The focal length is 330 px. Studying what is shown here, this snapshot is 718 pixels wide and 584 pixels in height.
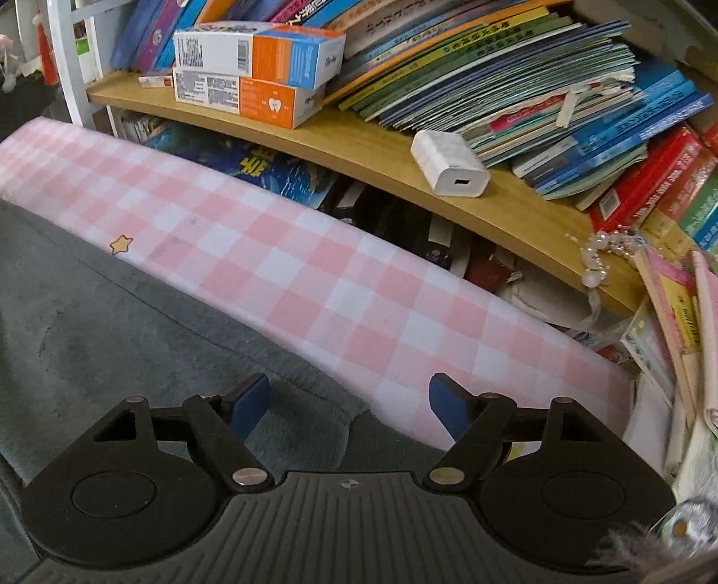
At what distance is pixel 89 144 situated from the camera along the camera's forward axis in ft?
0.912

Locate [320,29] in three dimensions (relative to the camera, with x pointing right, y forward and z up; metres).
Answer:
(-0.021, 0.206, 0.218)

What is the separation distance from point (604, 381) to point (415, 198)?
0.214 m

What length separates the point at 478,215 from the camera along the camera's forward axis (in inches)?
8.79

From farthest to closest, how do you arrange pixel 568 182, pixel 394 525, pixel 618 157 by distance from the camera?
pixel 568 182
pixel 618 157
pixel 394 525

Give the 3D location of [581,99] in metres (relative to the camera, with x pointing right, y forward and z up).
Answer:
(0.176, 0.171, 0.150)

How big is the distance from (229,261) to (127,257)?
82mm

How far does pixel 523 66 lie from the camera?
175mm

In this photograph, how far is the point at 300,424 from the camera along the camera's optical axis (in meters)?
0.157

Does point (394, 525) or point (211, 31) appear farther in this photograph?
point (211, 31)

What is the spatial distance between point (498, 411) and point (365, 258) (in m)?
0.168

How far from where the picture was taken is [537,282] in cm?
31.3

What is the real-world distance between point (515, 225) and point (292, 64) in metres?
0.206

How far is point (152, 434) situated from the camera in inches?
2.51

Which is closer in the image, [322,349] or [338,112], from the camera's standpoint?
[322,349]

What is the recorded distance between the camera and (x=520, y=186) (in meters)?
0.253

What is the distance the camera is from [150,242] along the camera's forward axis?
8.53 inches

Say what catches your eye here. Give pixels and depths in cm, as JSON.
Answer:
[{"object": "table", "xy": [359, 292], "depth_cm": 21.9}, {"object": "white charger", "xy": [449, 164], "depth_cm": 20.5}]
